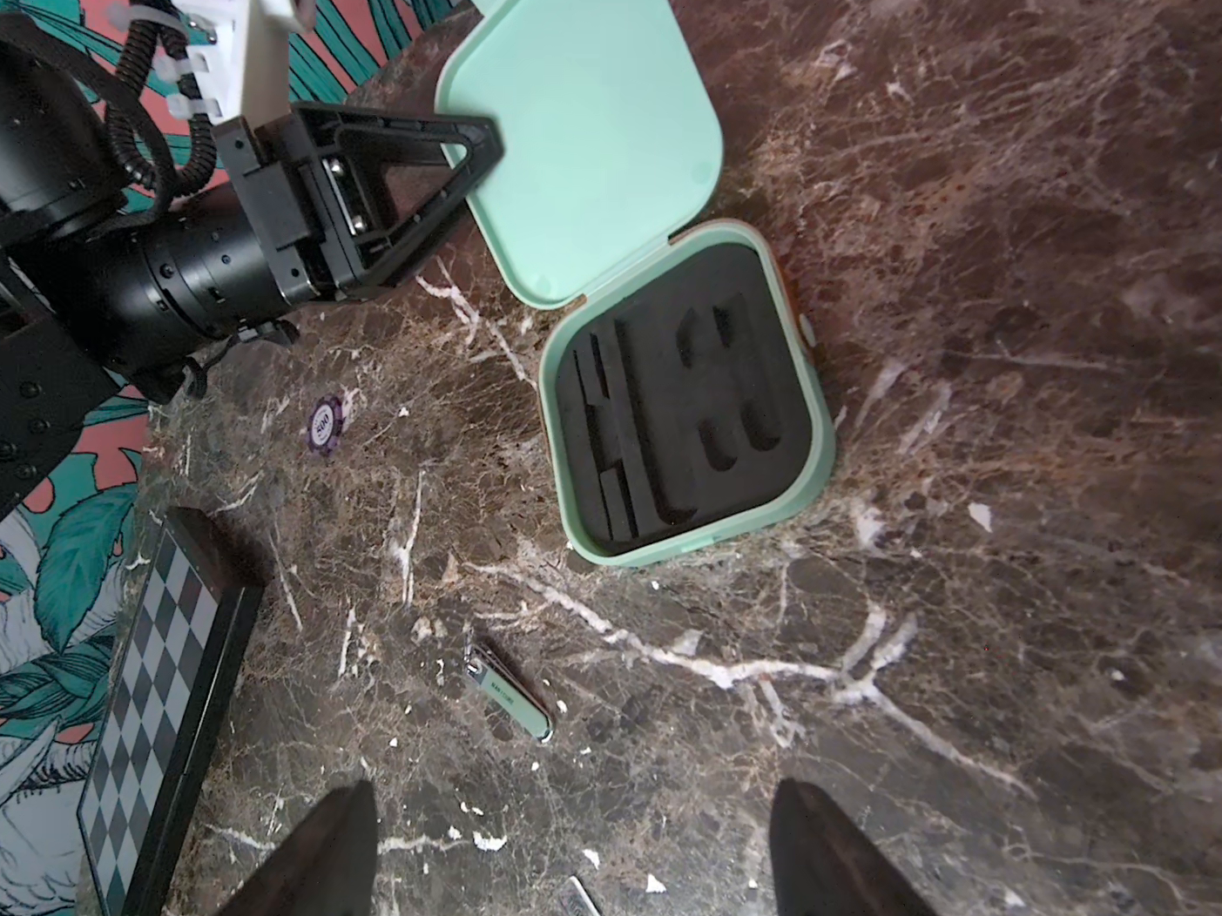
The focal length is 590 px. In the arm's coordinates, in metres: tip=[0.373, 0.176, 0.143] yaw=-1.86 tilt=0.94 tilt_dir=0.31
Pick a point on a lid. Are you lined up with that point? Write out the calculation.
Lid: pixel (586, 128)
Where the gripper would land if lowered vertically: (809, 737)
Gap right in the image ≈ -0.043 m
Gap up in the image ≈ 0.205 m
Image right, in the arm's axes = (cos(yaw), sin(yaw)) = (cos(-1.86), sin(-1.86)) = (-0.285, -0.958)
Image up, in the arm's axes = (-sin(yaw), cos(yaw)) = (0.958, -0.285)
Move = gap right * image right + gap up * image up = -0.043 * (-0.285, -0.958) + 0.205 * (0.958, -0.285) = (0.209, -0.017) m
Target = tip + move = (0.373, 0.176) + (0.209, -0.017) = (0.582, 0.159) m
Distance to move = sqrt(0.209^2 + (-0.017)^2) = 0.210 m
Lined up (within 0.02 m)? 0.210 >= 0.02, so no
